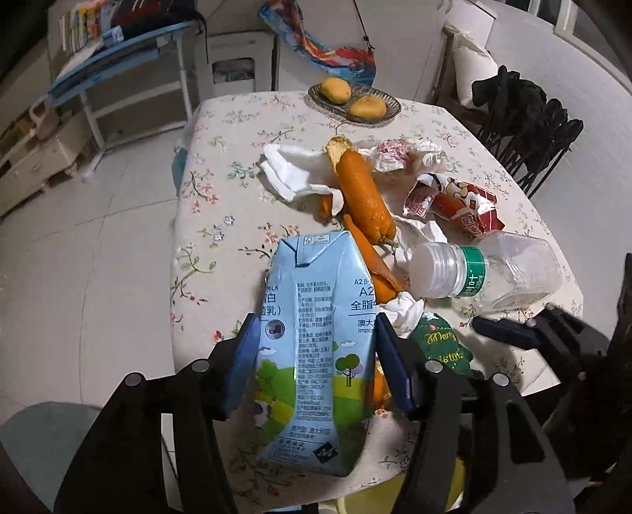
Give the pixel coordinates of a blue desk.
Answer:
(119,51)

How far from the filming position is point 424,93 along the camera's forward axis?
1.096 metres

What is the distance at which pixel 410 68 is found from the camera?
93.9 centimetres

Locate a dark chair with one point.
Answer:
[529,127]

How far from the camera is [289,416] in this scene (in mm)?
91

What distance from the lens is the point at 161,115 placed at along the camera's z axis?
993 mm

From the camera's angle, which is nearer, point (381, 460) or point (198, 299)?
point (381, 460)

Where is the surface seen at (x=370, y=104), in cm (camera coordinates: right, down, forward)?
(8.1, -22.1, 29.7)

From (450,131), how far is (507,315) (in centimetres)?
34.1

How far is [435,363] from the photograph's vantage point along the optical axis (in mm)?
74

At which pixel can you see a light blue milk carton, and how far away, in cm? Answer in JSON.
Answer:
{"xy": [312, 348], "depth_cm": 10.5}

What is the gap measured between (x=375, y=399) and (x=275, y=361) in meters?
0.065

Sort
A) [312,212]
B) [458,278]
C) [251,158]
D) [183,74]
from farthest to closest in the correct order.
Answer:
[183,74], [251,158], [312,212], [458,278]

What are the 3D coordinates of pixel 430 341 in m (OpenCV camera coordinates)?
(0.073, 0.053, 0.135)

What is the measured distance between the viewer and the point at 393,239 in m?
0.194

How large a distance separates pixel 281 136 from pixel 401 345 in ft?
0.870

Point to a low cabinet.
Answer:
[36,158]

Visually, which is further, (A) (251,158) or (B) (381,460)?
(A) (251,158)

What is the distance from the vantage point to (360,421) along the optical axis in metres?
0.086

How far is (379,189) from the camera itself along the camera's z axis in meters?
0.211

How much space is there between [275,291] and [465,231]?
0.210 meters

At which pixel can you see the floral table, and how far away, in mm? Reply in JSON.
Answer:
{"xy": [221, 166], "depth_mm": 226}
